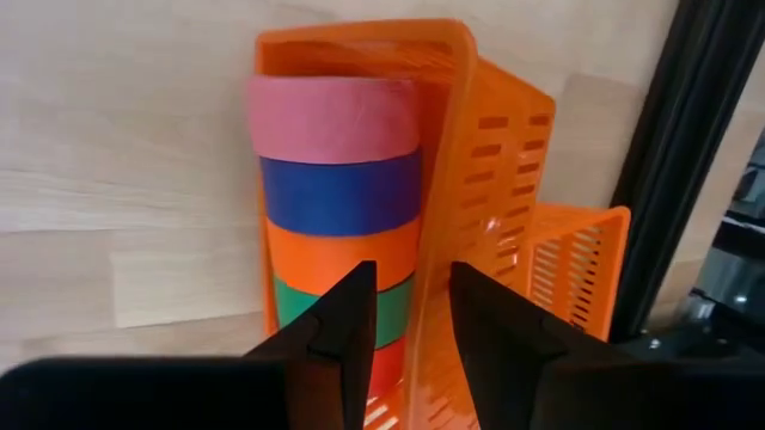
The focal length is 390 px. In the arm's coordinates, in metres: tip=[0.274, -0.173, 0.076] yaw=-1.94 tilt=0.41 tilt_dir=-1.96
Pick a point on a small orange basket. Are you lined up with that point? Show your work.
Small orange basket: at (478, 155)
Where the gripper would land: (418, 280)
Error right in the image ~ 0.016 m
Error up in the image ~ 0.035 m
Image right, in the arm's axes = (cos(yaw), sin(yaw)) = (cos(-1.94), sin(-1.94)) = (-0.361, -0.933)
Image up, in the arm's axes = (-sin(yaw), cos(yaw)) = (0.933, -0.361)
Move = error right * image right + error up * image up = 0.016 * (-0.361, -0.933) + 0.035 * (0.933, -0.361) = (0.027, -0.028) m
Goal = tip + move = (0.274, -0.173) + (0.027, -0.028) = (0.301, -0.201) m
Length of the move = sqrt(0.027**2 + (-0.028)**2) = 0.039 m
Lined up (within 0.02 m)? 0.039 >= 0.02, so no
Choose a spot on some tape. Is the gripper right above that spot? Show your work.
Tape: at (334, 204)
Where the gripper would land: (418, 280)
Error right in the image ~ -0.018 m
Error up in the image ~ 0.019 m
Image right, in the arm's axes = (cos(yaw), sin(yaw)) = (cos(-1.94), sin(-1.94)) = (-0.361, -0.933)
Image up, in the arm's axes = (-sin(yaw), cos(yaw)) = (0.933, -0.361)
Move = error right * image right + error up * image up = -0.018 * (-0.361, -0.933) + 0.019 * (0.933, -0.361) = (0.024, 0.010) m
Goal = tip + move = (0.274, -0.173) + (0.024, 0.010) = (0.298, -0.163) m
Length of the move = sqrt(0.024**2 + 0.010**2) = 0.026 m
Lined up (within 0.02 m)? 0.026 >= 0.02, so no
